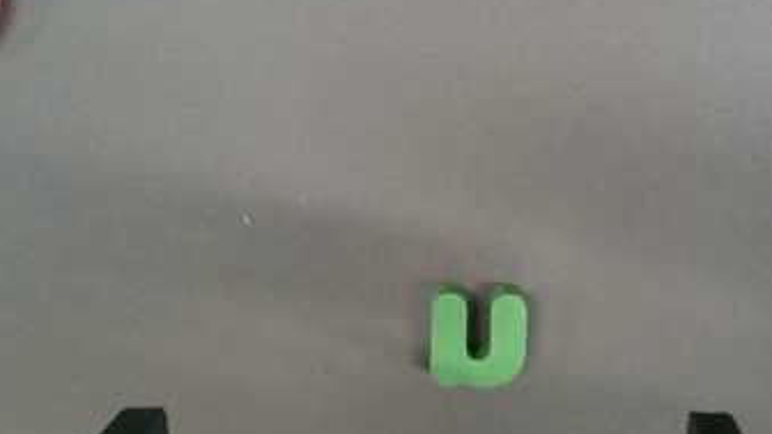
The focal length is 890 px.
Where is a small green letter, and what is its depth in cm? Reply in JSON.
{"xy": [488, 363], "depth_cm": 21.9}
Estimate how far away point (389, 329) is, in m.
0.226
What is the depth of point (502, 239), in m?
0.223
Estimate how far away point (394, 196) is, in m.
0.220
